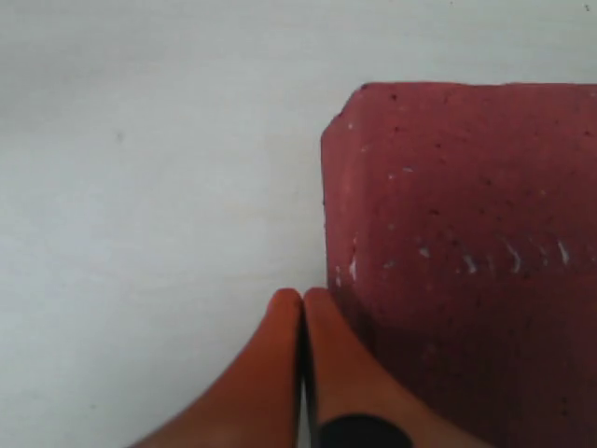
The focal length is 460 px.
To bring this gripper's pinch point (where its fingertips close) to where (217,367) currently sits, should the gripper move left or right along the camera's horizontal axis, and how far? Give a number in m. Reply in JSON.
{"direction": "left", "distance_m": 0.027}

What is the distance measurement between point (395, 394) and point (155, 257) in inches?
3.91

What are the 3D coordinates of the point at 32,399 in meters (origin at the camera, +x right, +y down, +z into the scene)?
(-0.079, 0.058, 0.138)

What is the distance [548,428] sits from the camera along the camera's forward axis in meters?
0.11

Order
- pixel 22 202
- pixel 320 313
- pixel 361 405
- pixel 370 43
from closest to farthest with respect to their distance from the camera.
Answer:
1. pixel 361 405
2. pixel 320 313
3. pixel 22 202
4. pixel 370 43

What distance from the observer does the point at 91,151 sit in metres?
0.15

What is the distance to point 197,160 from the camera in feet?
0.51

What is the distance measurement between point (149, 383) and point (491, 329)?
0.10m

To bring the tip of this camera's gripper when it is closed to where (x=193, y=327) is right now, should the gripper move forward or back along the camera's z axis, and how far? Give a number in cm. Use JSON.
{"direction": "forward", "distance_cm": 2.8}

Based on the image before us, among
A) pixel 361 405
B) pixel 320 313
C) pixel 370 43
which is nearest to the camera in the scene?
pixel 361 405

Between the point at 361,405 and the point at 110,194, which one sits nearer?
the point at 361,405

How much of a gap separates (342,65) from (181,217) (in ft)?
0.26

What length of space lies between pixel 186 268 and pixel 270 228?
0.03m

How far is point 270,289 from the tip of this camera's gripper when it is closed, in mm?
35

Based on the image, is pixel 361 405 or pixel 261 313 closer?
pixel 361 405

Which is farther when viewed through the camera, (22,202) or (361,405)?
(22,202)

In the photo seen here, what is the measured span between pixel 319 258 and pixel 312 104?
0.06 m

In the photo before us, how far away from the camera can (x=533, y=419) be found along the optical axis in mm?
108

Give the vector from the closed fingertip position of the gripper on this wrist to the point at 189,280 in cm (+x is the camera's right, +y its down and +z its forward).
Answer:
(-3.6, -0.7, 2.9)

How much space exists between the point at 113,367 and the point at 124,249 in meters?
0.04

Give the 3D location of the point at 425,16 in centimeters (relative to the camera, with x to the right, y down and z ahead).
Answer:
(4.9, -7.1, 17.5)

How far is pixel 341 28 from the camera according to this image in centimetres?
16.9

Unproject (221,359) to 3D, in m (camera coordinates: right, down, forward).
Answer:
(-0.024, 0.050, 0.147)

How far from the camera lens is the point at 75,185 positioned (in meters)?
0.15

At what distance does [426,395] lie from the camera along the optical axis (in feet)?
0.35

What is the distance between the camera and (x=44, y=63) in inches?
5.99

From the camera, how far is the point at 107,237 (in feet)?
0.48
